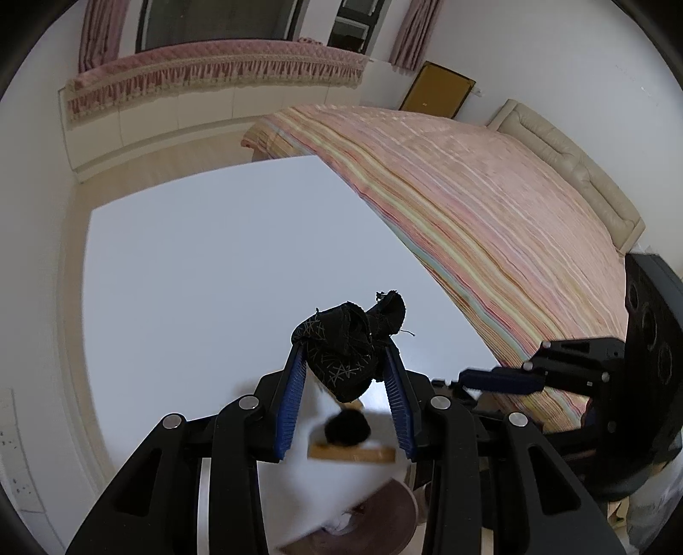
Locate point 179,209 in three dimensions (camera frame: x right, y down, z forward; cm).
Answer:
(-18.5, -8.9, 24.2)

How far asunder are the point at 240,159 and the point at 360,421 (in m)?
1.391

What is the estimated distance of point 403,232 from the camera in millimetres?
500

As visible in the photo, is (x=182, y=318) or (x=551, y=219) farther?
(x=551, y=219)

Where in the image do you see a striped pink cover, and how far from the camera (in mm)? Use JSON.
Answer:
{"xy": [490, 205], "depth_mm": 637}

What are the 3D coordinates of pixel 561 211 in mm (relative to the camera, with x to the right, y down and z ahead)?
(1106, -397, 959)

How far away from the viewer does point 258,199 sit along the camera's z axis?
0.922 ft

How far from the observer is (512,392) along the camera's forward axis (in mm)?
138

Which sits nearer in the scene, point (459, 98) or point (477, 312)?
point (477, 312)

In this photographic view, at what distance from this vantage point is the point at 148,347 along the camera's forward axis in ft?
0.513

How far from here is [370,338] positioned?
0.421 feet

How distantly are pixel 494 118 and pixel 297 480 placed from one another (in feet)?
8.833

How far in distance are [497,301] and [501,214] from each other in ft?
1.109

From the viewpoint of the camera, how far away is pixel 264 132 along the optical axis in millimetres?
695

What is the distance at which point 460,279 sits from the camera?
0.452m

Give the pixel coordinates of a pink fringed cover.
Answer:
[205, 72]

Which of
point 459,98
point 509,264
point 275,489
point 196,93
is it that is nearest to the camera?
point 275,489

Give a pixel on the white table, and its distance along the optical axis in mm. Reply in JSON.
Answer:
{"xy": [213, 255], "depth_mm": 221}

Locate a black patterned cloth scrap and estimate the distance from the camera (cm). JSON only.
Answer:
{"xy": [341, 346], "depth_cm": 12.1}

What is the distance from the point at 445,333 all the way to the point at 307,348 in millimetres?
163

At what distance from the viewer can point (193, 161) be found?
1093mm
